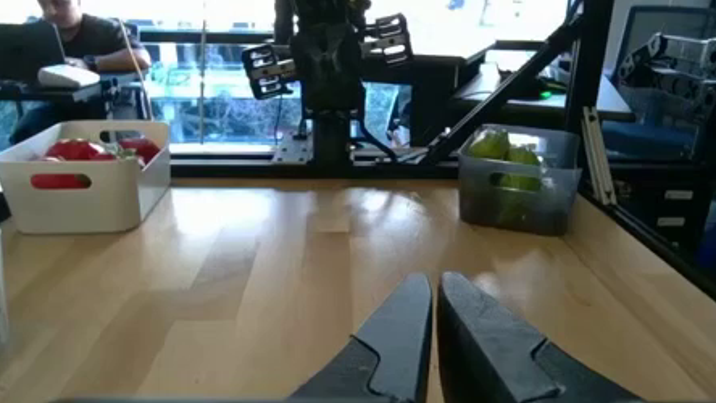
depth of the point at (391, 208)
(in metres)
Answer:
0.670
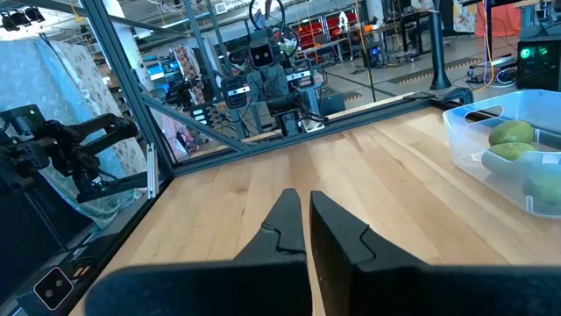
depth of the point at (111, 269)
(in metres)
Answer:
0.449
